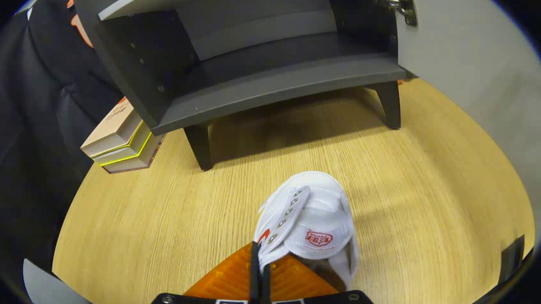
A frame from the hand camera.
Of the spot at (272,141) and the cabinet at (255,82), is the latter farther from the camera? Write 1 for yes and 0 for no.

0

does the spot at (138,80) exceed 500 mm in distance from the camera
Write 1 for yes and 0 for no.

0

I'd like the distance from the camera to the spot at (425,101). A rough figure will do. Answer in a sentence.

The camera sees the spot at (425,101) at a depth of 32 cm.

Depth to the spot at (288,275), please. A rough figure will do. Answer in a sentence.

Measured from the camera, the spot at (288,275) is 10 cm away.

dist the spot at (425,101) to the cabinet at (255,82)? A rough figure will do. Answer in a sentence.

The cabinet at (255,82) lies at a distance from the spot at (425,101) of about 33 cm.

